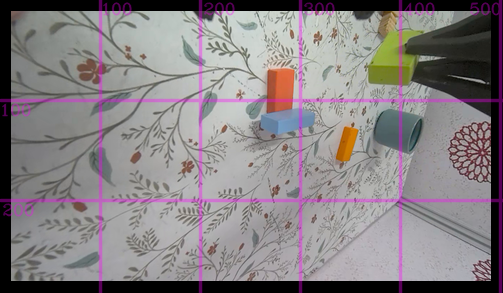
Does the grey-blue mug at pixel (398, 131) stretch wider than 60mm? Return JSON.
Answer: {"answer": true}
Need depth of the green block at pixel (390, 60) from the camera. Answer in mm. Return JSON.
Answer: {"answer_mm": 181}
